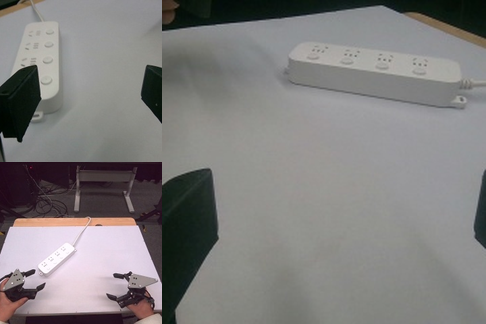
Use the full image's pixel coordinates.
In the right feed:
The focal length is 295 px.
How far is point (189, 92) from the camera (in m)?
0.341
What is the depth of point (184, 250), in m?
0.076
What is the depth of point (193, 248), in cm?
8.0
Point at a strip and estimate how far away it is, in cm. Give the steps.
Position in the image: (375, 71)
Opposite edges: (287, 61), (459, 85)
Span in the image = √((459 − 287)² + (85 − 61)²) = 174 px
Actual span ≈ 19.4 cm
Depth = focal length × actual span / span in the image = 295 × 19.4 / 174 = 32.9 cm
